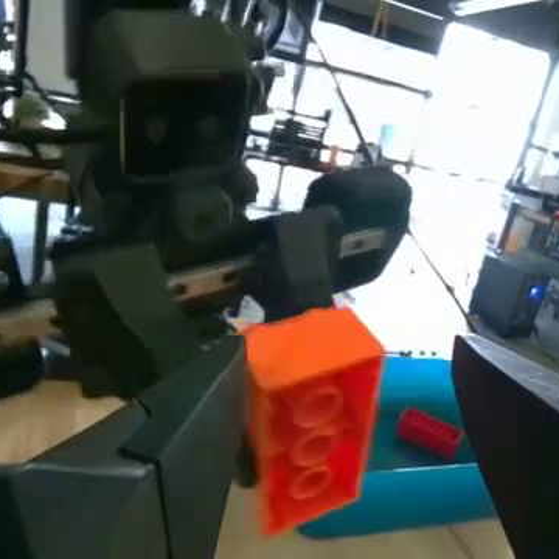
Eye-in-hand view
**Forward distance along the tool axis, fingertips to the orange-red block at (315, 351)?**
0.3 in

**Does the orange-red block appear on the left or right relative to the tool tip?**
Left

